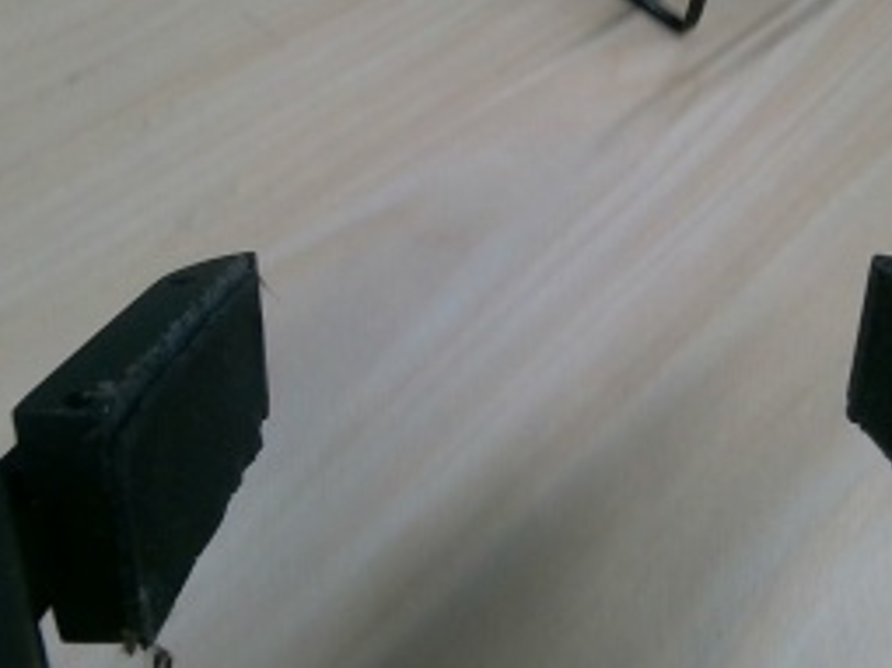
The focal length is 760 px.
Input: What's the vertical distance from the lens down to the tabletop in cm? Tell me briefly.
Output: The camera is at 15.1 cm.
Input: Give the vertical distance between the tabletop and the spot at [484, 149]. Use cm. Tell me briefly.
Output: It's 0.0 cm up.
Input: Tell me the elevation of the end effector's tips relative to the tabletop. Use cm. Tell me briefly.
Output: The tips are 5.0 cm up.
